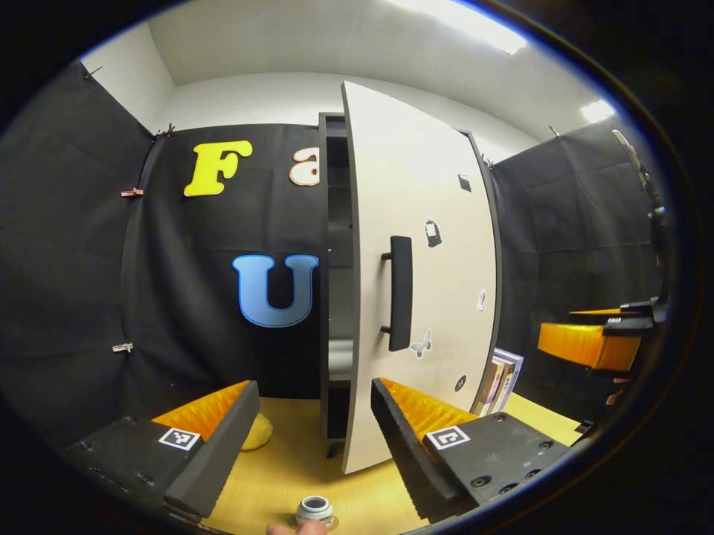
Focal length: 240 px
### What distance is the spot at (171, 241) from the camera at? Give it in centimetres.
66.8 cm

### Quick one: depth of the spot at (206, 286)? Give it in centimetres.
70.1 cm

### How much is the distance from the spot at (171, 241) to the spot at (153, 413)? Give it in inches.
32.9 in

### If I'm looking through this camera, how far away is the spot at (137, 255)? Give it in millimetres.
599 mm

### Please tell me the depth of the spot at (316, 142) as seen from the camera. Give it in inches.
36.2 in

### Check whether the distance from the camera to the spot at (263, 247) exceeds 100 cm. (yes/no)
no

